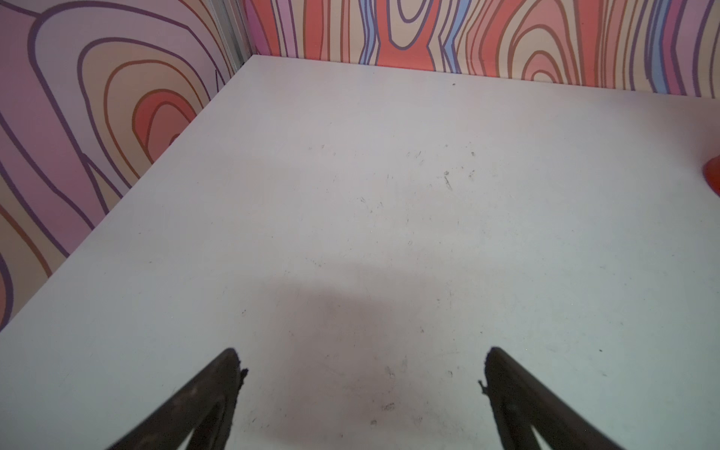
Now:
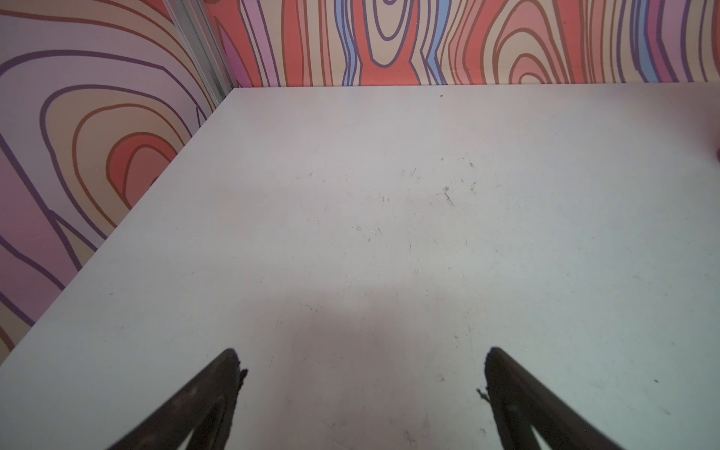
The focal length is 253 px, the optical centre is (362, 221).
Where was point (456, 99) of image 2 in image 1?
[468, 89]
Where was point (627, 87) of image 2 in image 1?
[635, 96]
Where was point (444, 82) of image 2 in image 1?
[459, 71]
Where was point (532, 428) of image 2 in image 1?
on the gripper
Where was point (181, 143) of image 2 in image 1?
[200, 105]
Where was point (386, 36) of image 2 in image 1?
[406, 18]
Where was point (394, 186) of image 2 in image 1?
[399, 166]
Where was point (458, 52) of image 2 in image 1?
[475, 42]
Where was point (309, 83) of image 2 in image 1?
[327, 58]
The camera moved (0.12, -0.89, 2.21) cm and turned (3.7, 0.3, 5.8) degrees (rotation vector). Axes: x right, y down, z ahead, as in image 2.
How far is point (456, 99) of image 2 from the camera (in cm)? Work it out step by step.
In image 1: (468, 89)
Lens distortion: small, but non-square pixels can throw off triangulation
Estimated depth ≈ 33.9 cm
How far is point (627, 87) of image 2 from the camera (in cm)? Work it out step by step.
In image 1: (635, 96)
Lens distortion: small, but non-square pixels can throw off triangulation
Estimated depth ≈ 32.8 cm
